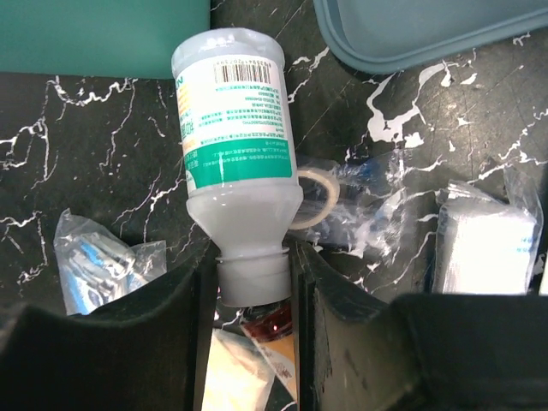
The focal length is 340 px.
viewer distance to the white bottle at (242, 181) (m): 0.11
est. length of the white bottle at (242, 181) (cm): 10
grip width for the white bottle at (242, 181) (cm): 4
